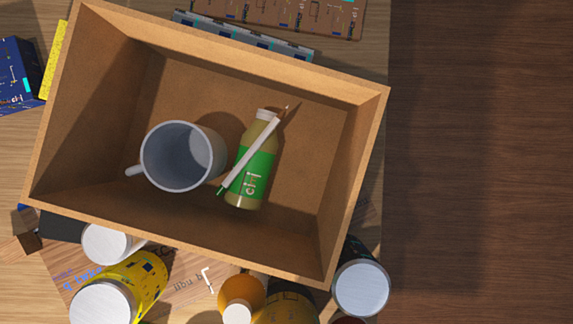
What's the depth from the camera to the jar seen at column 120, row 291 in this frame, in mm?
378 mm.
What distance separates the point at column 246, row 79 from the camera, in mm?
It's 464 mm away.
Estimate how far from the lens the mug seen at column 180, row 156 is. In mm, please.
It's about 481 mm away.
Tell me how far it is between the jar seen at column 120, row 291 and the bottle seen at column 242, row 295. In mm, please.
It comes to 134 mm.
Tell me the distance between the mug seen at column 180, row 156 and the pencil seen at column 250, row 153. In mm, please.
Close to 116 mm.
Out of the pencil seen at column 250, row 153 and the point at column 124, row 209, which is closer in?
The point at column 124, row 209.
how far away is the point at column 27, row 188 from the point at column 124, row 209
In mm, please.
Looks like 87 mm.
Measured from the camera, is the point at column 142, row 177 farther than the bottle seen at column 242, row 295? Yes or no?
Yes.
